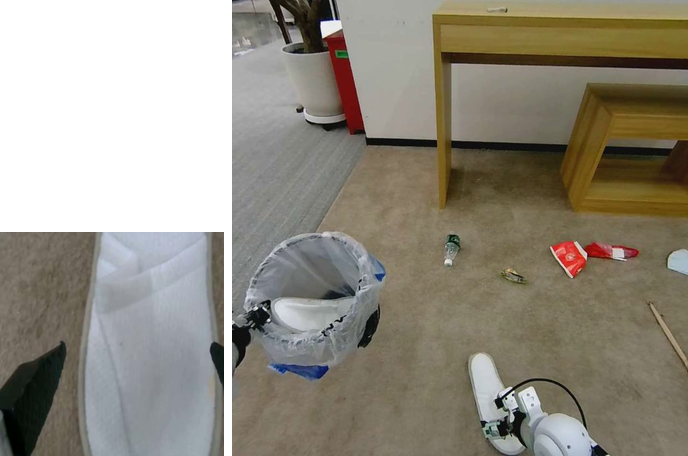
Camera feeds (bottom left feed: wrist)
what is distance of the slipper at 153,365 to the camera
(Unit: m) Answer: Approximately 0.14m.
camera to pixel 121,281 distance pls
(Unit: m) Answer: Approximately 0.15m.
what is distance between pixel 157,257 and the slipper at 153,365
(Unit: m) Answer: Approximately 0.07m.
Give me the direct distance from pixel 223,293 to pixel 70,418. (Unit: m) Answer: Approximately 0.15m.
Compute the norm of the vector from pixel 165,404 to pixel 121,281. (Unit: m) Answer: Approximately 0.08m.
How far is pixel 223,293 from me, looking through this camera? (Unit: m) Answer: Approximately 0.13m.
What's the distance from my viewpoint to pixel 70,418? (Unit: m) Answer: Approximately 0.15m.
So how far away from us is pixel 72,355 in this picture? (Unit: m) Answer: Approximately 0.15m.
